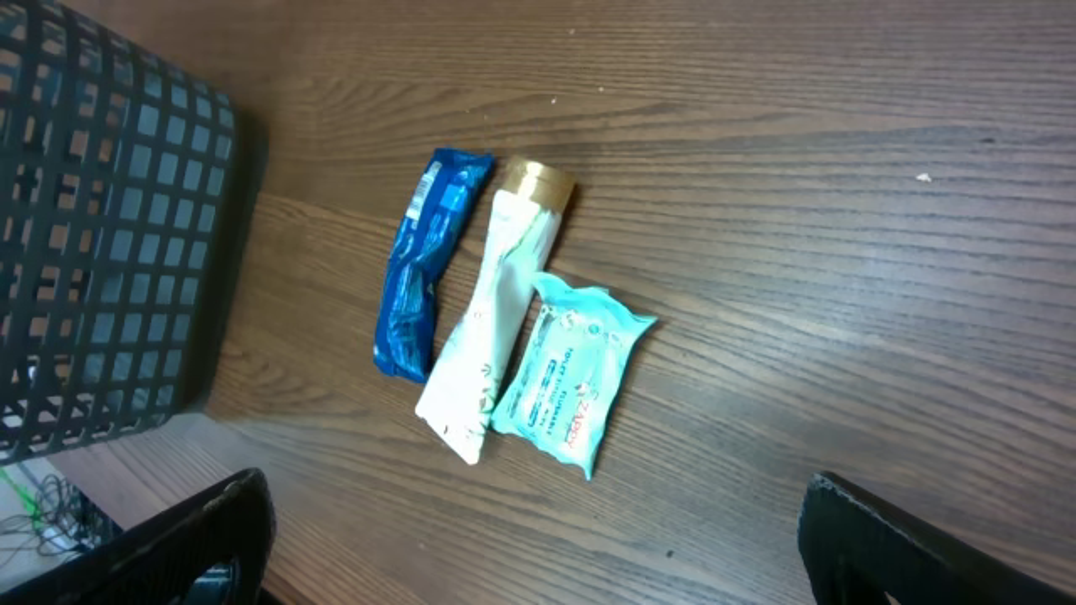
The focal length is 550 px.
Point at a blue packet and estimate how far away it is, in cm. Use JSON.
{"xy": [458, 168], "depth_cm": 41.6}
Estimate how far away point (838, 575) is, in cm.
8.3
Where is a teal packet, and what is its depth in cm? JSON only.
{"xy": [559, 397], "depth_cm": 35.1}
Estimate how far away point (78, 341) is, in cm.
47.4
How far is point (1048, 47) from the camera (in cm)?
27.4
